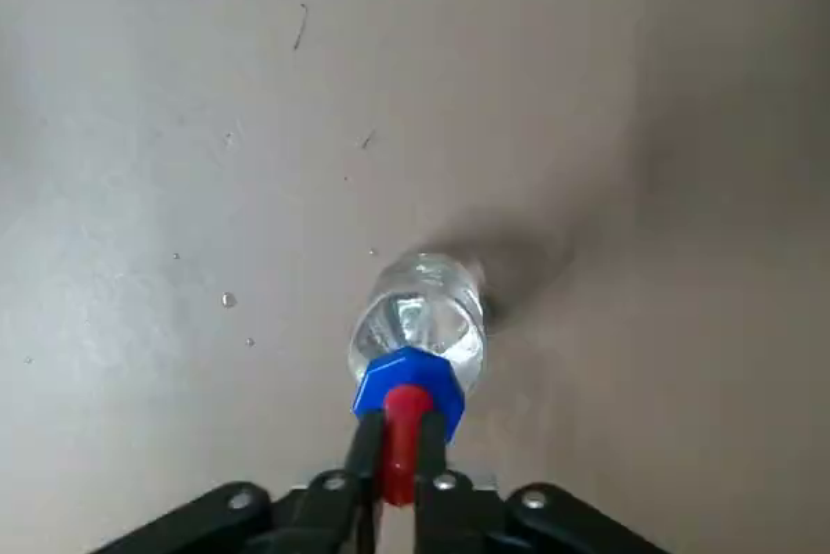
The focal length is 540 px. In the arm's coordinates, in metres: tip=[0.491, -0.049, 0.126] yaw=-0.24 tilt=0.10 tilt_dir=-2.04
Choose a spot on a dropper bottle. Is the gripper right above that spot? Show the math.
Dropper bottle: at (421, 326)
Where the gripper would land: (424, 303)
Gap right in the image ≈ 0.002 m
Gap up in the image ≈ 0.014 m (as if seen from straight overhead; perspective puts the point's pixel below the landing spot)
Image right, in the arm's axes = (cos(yaw), sin(yaw)) = (cos(-0.24), sin(-0.24)) = (0.971, -0.238)
Image up, in the arm's axes = (-sin(yaw), cos(yaw)) = (0.238, 0.971)
Move = gap right · image right + gap up · image up = 0.002 · (0.971, -0.238) + 0.014 · (0.238, 0.971) = (0.005, 0.013) m
New position = tip + move = (0.491, -0.049) + (0.005, 0.013) = (0.496, -0.036) m
Length of the move = √(0.005² + 0.013²) = 0.014 m
Lined up (within 0.02 m)? 0.014 < 0.02, so yes
